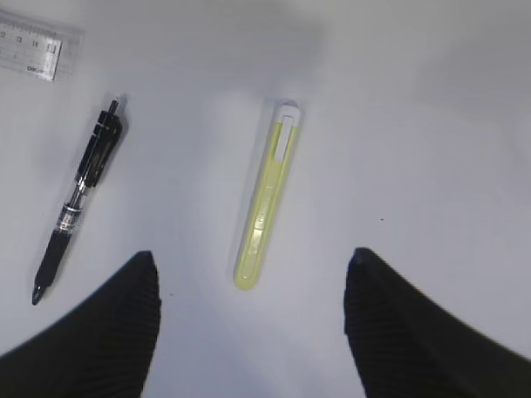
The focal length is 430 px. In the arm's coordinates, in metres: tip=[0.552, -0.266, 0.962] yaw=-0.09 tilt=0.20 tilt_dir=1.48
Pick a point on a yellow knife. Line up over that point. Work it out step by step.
Yellow knife: at (268, 193)
Where the gripper would land: (244, 153)
Offset right in the image ~ 0.015 m
Offset up in the image ~ -0.026 m
Image right, in the arm's axes = (cos(yaw), sin(yaw)) = (cos(-0.09), sin(-0.09)) = (0.996, -0.090)
Image up, in the arm's axes = (-sin(yaw), cos(yaw)) = (0.090, 0.996)
Move = offset right * image right + offset up * image up = 0.015 * (0.996, -0.090) + (-0.026) * (0.090, 0.996) = (0.013, -0.027) m
Target = tip + move = (0.552, -0.266) + (0.013, -0.027) = (0.565, -0.293) m
Distance to move = sqrt(0.013**2 + (-0.027)**2) = 0.030 m
Lined up already (within 0.02 m)? 0.030 >= 0.02, so no
